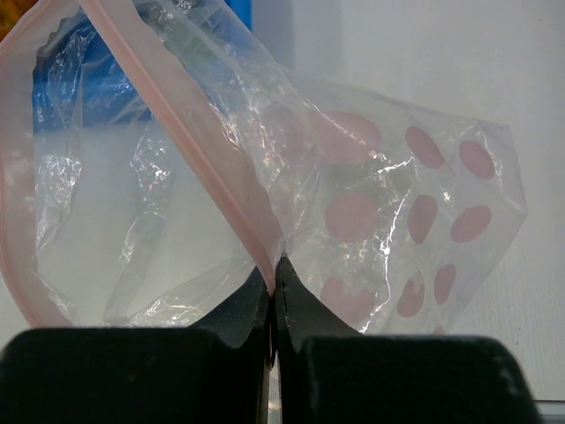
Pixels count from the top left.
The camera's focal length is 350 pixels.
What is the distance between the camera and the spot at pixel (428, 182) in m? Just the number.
0.346

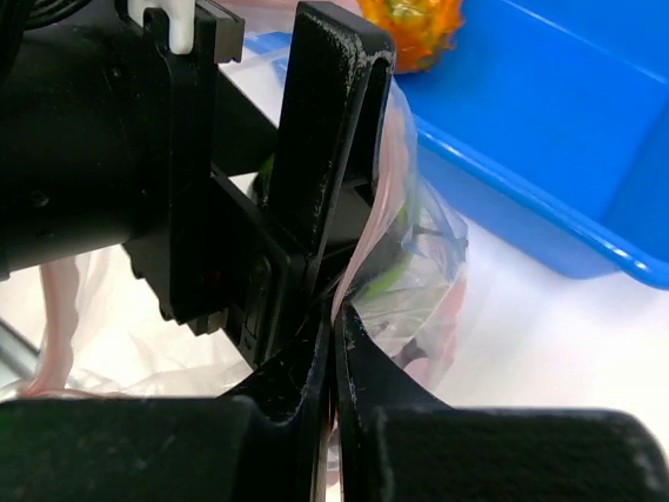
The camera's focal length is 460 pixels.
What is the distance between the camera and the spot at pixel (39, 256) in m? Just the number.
0.109

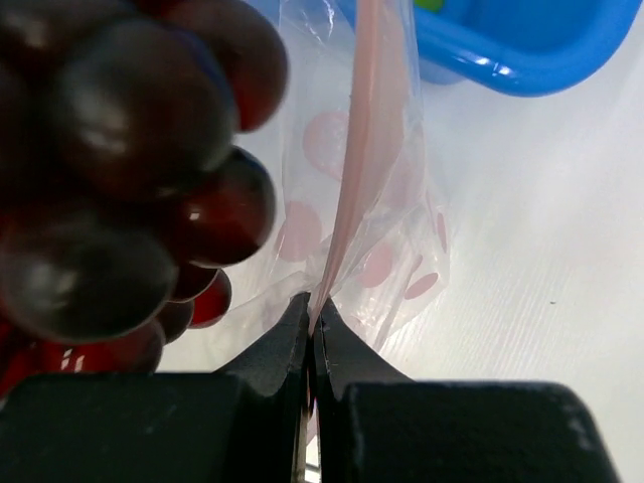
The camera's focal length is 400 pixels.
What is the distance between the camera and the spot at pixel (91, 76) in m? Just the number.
0.064

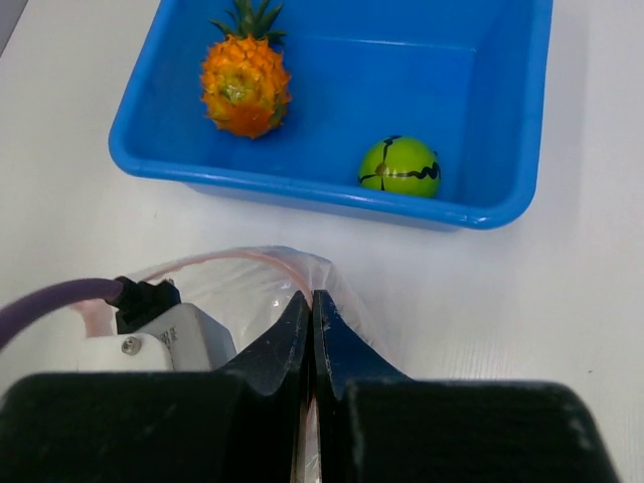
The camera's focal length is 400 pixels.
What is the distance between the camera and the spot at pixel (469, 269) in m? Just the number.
0.422

